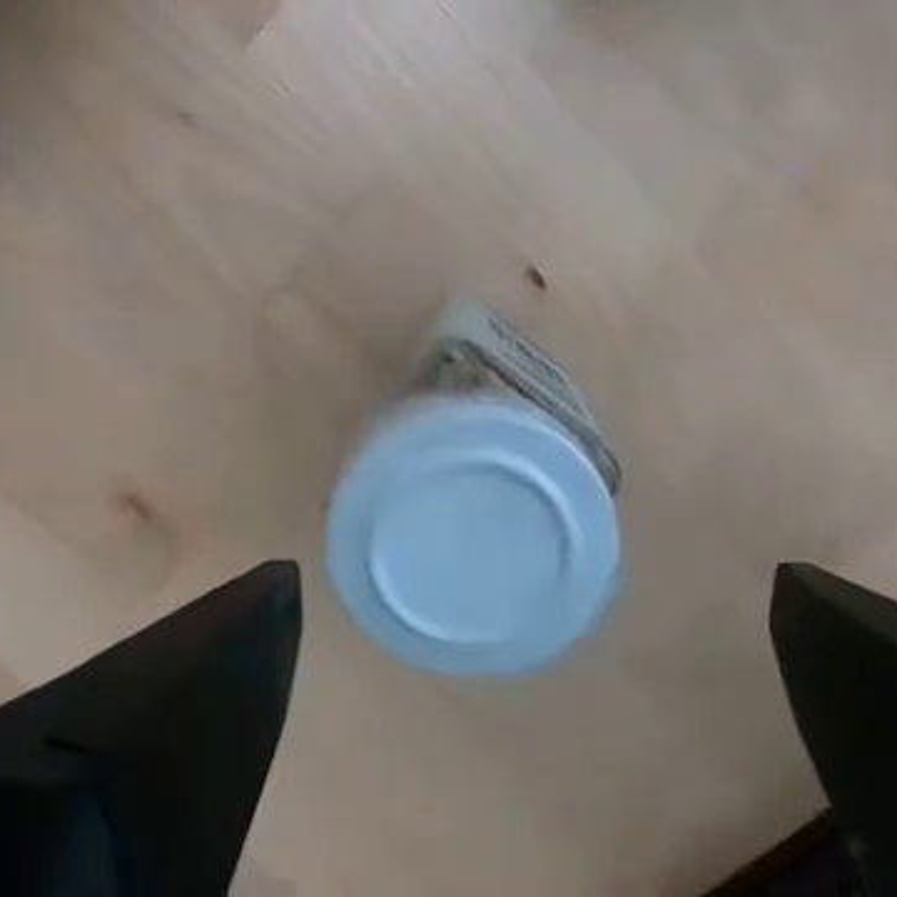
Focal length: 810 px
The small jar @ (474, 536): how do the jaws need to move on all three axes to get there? left by 0.9 centimetres; up by 0.2 centimetres; forward by 1.1 centimetres
